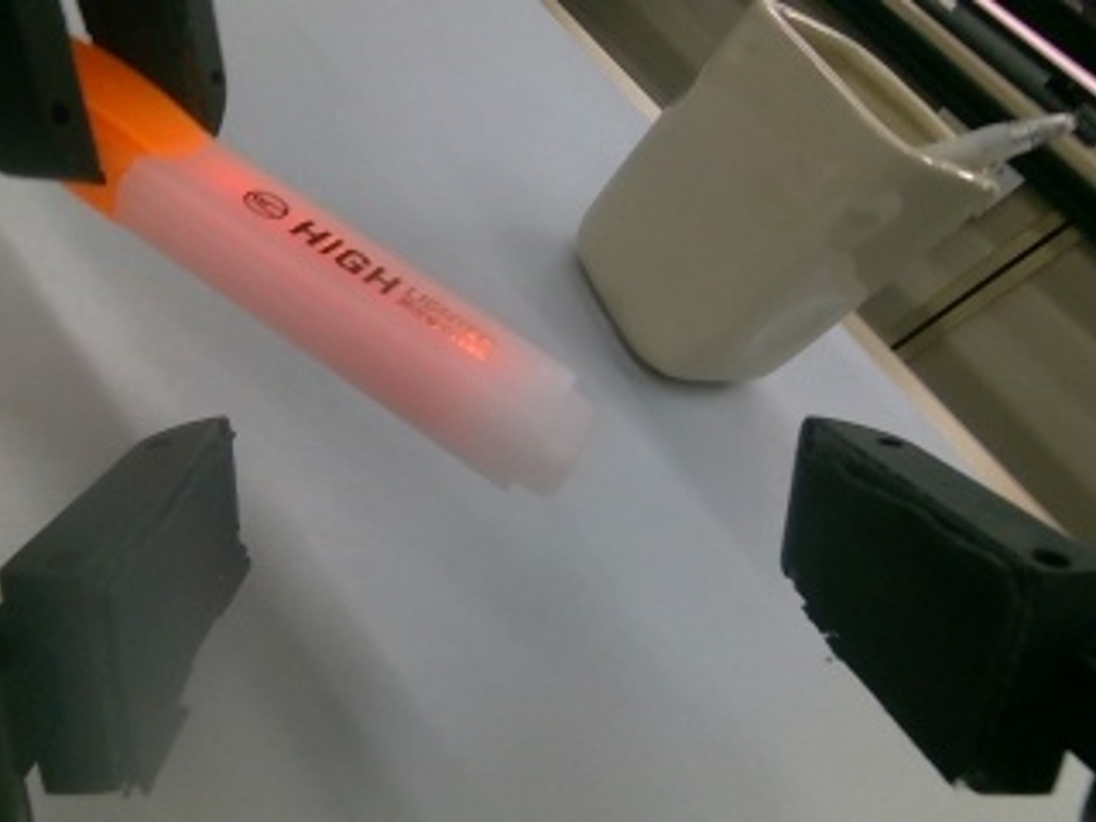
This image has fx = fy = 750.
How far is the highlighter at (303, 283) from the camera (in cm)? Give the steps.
Actual size ≈ 2.1 cm
Opposite edges: (273, 327), (345, 223)
Size in pixels = √((345 - 273)² + (327 - 223)²) = 126 px
Distance = focal length × actual size / size in pixels = 750 × 2.1 / 126 = 12.5 cm
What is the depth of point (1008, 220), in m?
1.190
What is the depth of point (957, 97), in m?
0.896
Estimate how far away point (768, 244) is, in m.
0.229
